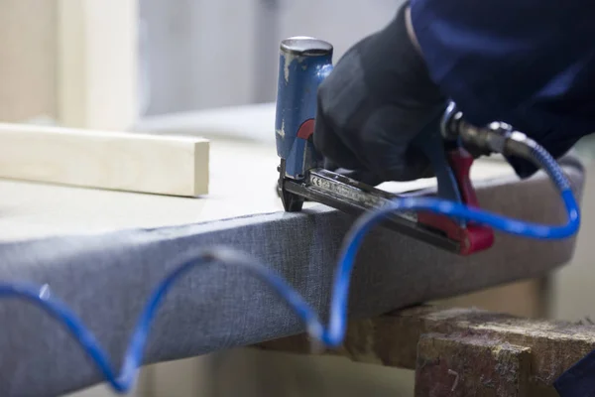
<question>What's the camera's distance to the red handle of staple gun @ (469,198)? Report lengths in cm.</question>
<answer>95.1</answer>
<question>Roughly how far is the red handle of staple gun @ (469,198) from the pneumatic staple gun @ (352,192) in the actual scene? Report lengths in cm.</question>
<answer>9.7</answer>
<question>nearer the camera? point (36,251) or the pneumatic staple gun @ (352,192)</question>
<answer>point (36,251)</answer>
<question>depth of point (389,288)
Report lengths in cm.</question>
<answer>110.7</answer>
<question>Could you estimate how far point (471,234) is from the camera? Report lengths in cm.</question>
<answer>92.9</answer>
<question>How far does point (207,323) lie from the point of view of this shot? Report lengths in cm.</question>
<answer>92.6</answer>
